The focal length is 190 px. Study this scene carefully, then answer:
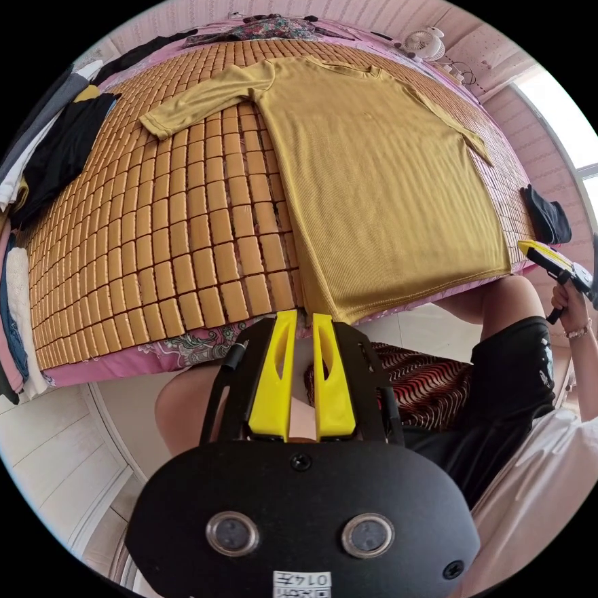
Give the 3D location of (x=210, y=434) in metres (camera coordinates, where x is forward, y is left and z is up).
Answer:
(0.055, 0.033, -0.048)

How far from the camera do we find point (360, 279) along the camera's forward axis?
0.211 m

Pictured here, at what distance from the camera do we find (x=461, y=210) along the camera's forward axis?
252 mm

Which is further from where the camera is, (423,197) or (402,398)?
(402,398)

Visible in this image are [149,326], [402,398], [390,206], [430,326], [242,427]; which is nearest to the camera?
[242,427]

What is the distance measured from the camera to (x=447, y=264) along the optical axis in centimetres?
23.5

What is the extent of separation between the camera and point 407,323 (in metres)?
0.818

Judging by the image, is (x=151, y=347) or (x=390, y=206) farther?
(x=390, y=206)

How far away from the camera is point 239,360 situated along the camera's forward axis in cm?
8.4

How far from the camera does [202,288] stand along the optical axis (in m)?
0.185

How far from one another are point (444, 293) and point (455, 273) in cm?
4.3

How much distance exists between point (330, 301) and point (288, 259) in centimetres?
6.3

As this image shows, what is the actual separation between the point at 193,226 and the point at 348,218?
0.583 feet

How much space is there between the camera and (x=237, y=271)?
191mm

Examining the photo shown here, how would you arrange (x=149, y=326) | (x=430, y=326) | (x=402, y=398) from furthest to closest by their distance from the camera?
(x=430, y=326) → (x=402, y=398) → (x=149, y=326)

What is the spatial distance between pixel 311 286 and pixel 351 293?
0.048 meters

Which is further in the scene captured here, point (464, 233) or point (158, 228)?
point (464, 233)

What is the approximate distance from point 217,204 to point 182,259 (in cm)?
7.2

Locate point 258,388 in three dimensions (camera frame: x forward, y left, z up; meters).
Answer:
(0.072, 0.017, -0.036)

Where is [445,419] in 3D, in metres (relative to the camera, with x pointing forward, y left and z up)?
(0.245, -0.273, -0.222)

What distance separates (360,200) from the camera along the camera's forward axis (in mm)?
218

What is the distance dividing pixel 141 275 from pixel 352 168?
0.971 ft

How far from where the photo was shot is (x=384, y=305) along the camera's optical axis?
22.8cm
